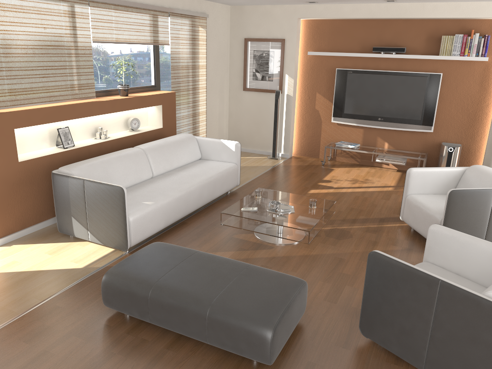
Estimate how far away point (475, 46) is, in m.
5.989
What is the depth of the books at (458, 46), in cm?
611.5
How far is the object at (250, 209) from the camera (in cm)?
418.3
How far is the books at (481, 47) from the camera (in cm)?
599.5
